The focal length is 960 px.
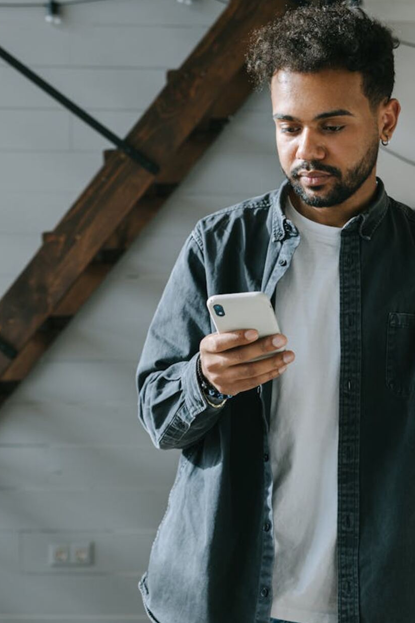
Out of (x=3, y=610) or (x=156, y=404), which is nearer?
(x=156, y=404)

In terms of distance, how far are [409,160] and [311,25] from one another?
246 cm

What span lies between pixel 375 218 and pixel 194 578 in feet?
2.09

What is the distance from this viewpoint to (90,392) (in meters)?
3.89

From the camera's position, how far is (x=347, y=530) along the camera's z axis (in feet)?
4.75

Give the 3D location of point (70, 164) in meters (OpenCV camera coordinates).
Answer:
(-0.55, -0.59, 3.87)

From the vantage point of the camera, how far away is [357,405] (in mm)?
1468

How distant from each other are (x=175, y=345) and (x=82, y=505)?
2460 mm

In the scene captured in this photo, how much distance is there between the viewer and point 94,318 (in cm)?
389

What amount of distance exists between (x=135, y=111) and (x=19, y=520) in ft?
5.64

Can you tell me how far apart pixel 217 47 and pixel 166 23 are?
0.57 meters

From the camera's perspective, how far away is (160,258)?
390 cm

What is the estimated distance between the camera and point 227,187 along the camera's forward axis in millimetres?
3898

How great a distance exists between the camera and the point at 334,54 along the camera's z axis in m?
1.47

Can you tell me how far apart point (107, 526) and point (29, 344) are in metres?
0.85

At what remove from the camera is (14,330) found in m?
3.36

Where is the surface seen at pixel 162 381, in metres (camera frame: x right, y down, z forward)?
(-0.07, 0.11, 1.54)

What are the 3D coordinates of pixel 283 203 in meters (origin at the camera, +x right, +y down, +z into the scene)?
(0.13, -0.18, 1.59)

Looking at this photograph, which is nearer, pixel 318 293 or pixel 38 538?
pixel 318 293

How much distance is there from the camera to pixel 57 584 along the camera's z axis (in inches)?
152
